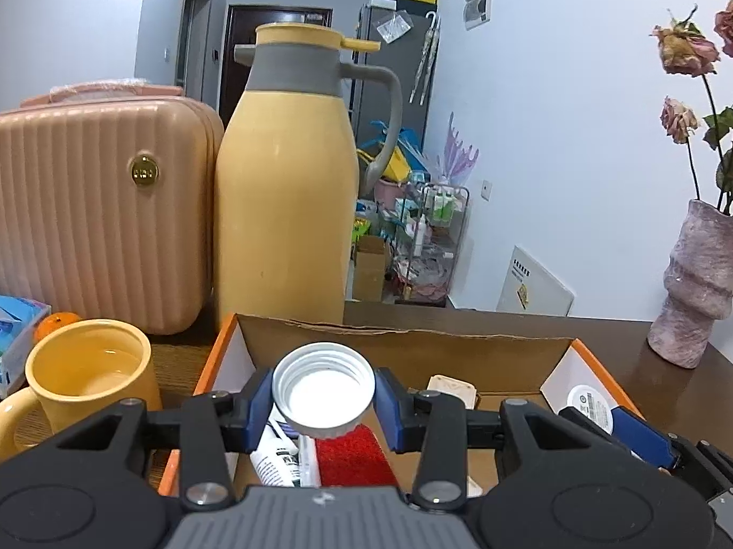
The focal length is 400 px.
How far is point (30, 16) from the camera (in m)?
1.764
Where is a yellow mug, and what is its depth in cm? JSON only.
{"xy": [85, 382], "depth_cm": 26.8}
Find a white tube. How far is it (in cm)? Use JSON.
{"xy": [275, 459], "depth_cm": 24.0}
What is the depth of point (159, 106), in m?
0.291
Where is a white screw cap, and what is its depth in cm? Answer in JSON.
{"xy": [324, 391], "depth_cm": 14.9}
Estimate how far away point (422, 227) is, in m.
1.971
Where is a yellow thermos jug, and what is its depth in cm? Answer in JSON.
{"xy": [286, 191], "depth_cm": 32.9}
